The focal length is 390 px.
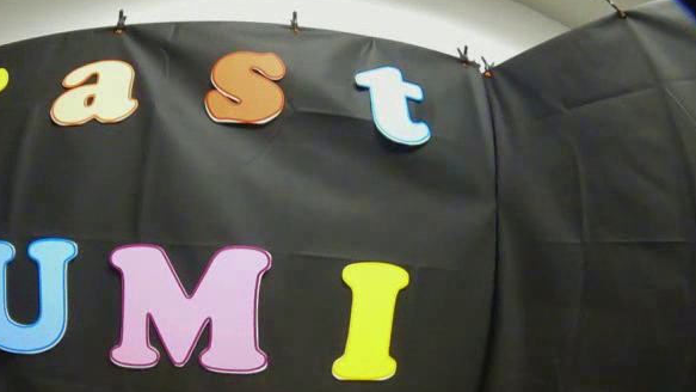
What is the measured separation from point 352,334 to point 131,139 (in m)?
0.724

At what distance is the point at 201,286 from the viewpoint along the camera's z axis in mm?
734

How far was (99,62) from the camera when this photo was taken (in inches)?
33.30

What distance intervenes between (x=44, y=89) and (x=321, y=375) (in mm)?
1117

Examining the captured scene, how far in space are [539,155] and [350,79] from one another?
536mm

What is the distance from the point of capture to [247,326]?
2.407 feet

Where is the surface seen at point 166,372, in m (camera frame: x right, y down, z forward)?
(-0.373, 0.416, 0.656)

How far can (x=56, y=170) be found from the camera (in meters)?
0.732

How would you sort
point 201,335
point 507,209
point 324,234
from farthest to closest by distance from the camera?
point 507,209 > point 324,234 > point 201,335

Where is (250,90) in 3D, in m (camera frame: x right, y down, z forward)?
(-0.224, -0.312, 0.919)

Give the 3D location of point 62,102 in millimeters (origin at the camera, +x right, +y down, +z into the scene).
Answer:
(-708, -342, 789)

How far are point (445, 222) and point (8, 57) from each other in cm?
136.0

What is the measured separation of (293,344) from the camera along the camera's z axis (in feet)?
2.450

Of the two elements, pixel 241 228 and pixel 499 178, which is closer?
pixel 241 228

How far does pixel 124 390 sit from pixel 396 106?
3.410ft

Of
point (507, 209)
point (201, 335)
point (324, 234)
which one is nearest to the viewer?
point (201, 335)

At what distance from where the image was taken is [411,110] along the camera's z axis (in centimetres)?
102.7

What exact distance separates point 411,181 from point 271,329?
52.1 cm

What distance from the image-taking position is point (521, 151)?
981mm

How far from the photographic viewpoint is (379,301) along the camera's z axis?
82.8cm

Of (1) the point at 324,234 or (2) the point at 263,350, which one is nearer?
(2) the point at 263,350

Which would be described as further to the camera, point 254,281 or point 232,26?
point 232,26

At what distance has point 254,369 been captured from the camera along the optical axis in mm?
709
